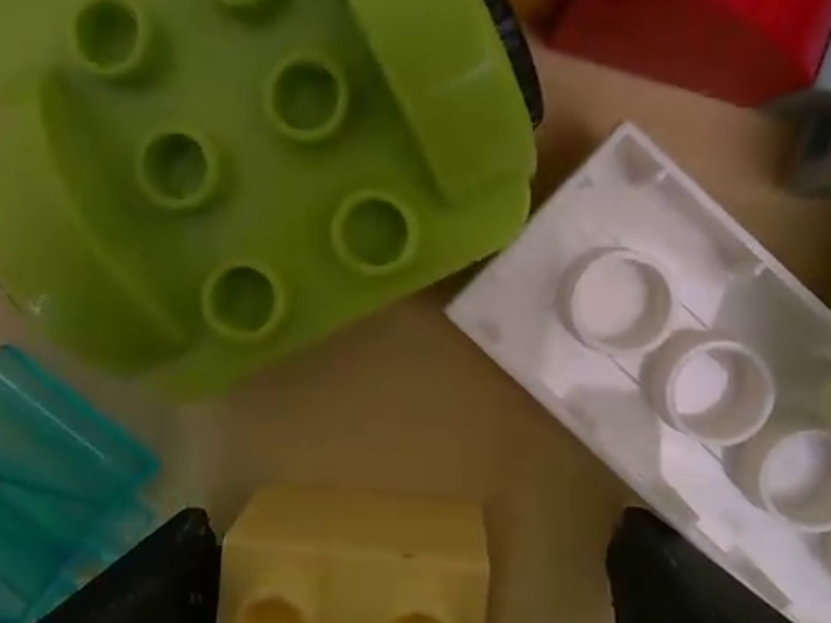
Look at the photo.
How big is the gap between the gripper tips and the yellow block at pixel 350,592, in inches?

The yellow block at pixel 350,592 is 0.6 inches away.

